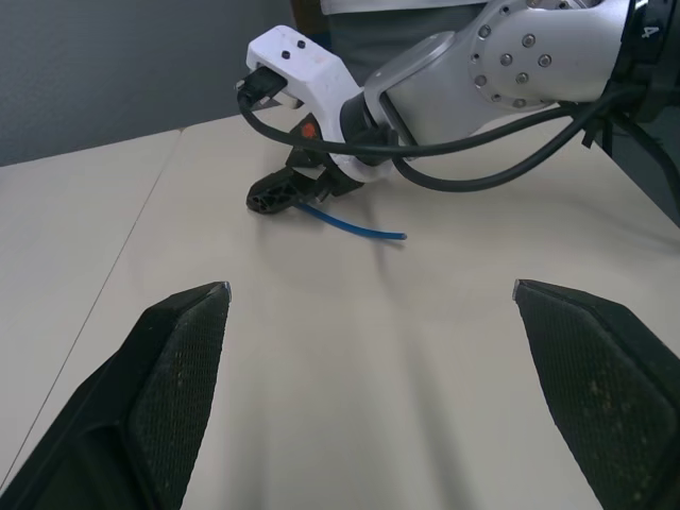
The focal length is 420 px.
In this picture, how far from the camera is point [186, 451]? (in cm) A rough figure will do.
approx. 7 cm
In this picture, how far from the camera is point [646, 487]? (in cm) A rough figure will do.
approx. 6 cm
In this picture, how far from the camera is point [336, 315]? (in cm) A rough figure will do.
approx. 27 cm
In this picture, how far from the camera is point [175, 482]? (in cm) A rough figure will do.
approx. 7 cm
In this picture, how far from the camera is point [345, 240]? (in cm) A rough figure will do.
approx. 32 cm
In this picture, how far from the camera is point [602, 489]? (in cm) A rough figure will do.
approx. 7 cm
